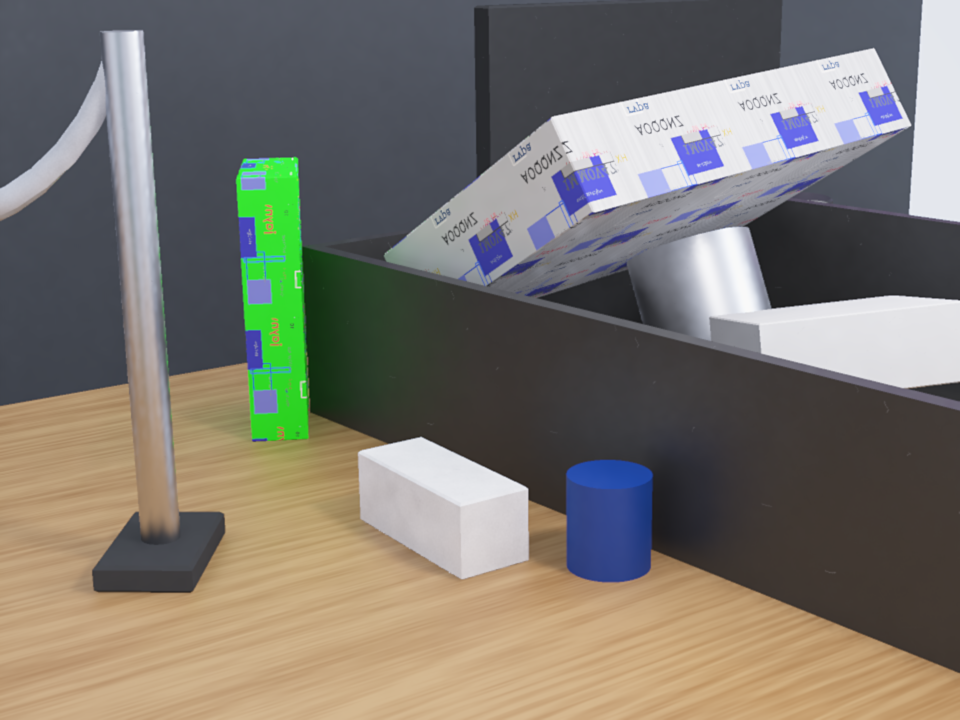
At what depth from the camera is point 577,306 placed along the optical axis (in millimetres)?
1171

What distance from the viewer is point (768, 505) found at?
2.349ft

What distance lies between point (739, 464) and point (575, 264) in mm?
275

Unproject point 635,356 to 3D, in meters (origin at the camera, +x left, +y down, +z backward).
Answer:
(-0.082, -0.002, -0.769)

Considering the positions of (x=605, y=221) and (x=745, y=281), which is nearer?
(x=605, y=221)

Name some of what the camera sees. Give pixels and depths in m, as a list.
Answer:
- box [273, 298]: 0.950 m

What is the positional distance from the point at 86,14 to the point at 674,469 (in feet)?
10.59

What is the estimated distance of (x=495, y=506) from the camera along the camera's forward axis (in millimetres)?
752

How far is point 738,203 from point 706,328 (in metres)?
0.09

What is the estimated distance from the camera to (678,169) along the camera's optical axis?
0.86 meters

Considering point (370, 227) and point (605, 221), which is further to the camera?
point (370, 227)

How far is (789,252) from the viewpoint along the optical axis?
3.840 ft

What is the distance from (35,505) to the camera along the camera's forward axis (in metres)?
0.87

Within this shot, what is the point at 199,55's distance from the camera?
3.88 meters

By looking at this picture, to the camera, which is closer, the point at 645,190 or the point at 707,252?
the point at 645,190

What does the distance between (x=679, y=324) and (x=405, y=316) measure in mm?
206

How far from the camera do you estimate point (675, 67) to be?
2.71 metres

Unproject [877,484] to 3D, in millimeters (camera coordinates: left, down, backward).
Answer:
(-181, 57, -663)
